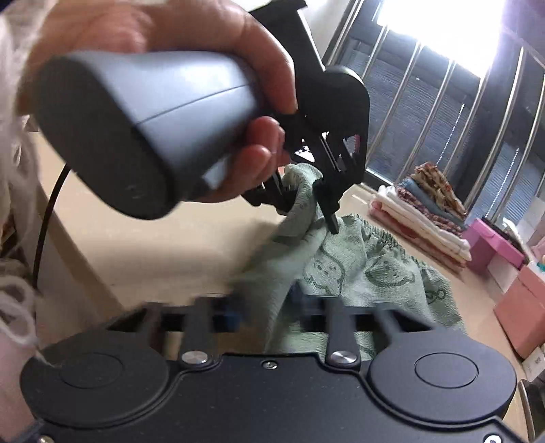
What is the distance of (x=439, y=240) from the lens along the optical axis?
470mm

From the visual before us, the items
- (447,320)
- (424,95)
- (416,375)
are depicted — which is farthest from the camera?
(424,95)

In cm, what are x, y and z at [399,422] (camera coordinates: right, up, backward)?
(2.6, -3.9, -3.3)

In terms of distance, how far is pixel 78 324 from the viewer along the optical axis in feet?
0.358

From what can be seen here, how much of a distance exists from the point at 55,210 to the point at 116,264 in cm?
8.9

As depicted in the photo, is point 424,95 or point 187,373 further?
point 424,95

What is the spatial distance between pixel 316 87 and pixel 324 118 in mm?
22

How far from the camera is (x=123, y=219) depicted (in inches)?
7.90

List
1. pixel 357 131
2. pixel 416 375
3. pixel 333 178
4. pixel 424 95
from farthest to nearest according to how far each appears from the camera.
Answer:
pixel 424 95, pixel 333 178, pixel 357 131, pixel 416 375

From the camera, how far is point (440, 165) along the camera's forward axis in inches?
29.25

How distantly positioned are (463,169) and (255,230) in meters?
0.860

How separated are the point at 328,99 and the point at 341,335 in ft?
0.433

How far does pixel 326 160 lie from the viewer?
0.172 meters

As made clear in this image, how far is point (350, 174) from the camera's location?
0.179 meters

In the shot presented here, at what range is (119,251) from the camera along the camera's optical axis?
16.7 centimetres

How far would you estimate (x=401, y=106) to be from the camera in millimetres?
722

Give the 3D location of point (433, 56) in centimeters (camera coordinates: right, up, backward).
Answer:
(57.3, 57.3, -59.8)

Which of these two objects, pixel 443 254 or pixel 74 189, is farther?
pixel 443 254

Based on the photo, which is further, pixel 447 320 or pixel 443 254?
pixel 443 254

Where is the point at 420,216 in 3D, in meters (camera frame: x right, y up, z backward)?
(0.336, 0.011, -0.489)

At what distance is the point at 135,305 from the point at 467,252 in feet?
2.047

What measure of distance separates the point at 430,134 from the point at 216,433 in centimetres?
96.1

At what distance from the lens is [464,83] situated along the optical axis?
58.2 centimetres
